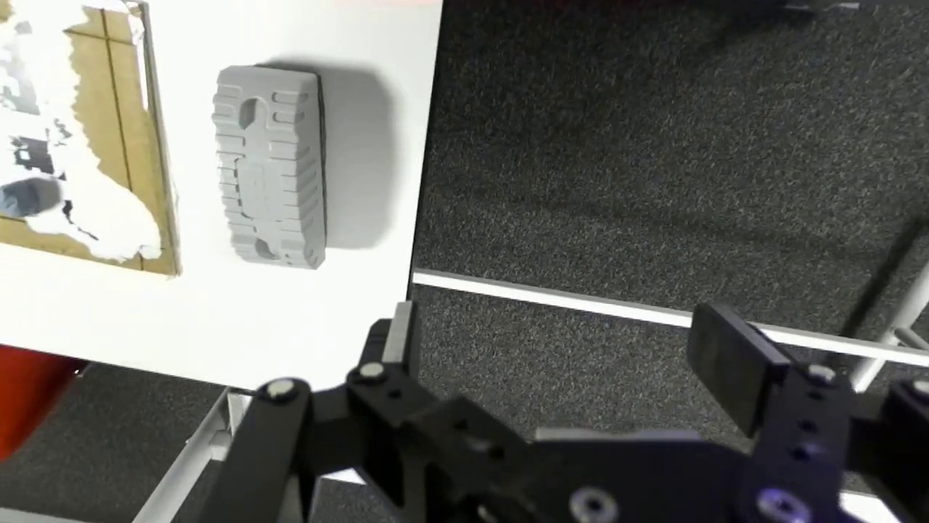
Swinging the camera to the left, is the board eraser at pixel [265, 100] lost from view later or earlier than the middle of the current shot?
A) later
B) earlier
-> A) later
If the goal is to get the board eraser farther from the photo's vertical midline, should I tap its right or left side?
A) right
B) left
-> A) right
